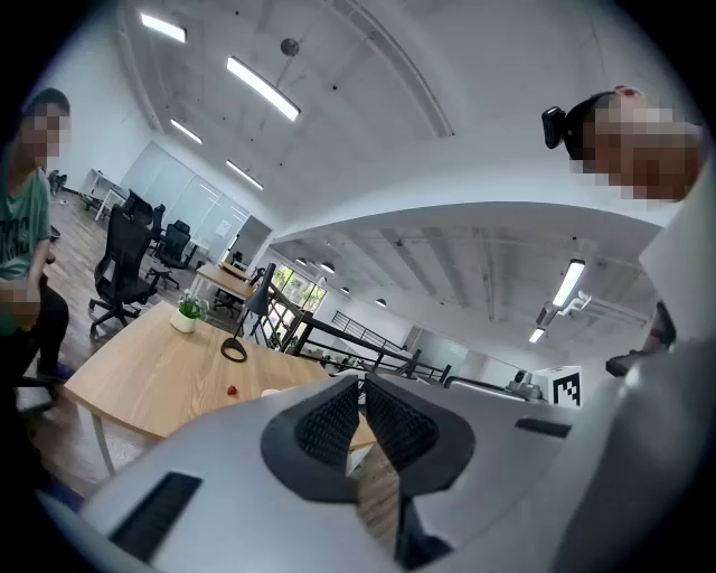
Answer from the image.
closest to cam between pixel [299, 204] and the strawberry at [231, 391]?
(A) pixel [299, 204]
(B) the strawberry at [231, 391]
Answer: B
Estimate the true distance between the strawberry at [231, 391] and pixel [394, 289].
(A) 9.3 m
(B) 20.3 m
(C) 13.7 m
(D) 6.3 m
Answer: D
I'd like to know the distance between pixel [263, 285] and pixel [427, 312].
(A) 5.9 m
(B) 3.9 m
(C) 9.0 m
Answer: A
I'd like the distance from the camera to pixel [411, 182].
(A) 0.7 m
(B) 3.1 m
(C) 6.9 m
(D) 1.4 m
Answer: D
Compute the depth of pixel [394, 289] in camera coordinates.
(A) 6.5 m
(B) 9.1 m
Answer: A
Distance of pixel [263, 285] from the lens?
(A) 0.5 m
(B) 1.4 m
(C) 0.8 m
(D) 0.3 m
Answer: C
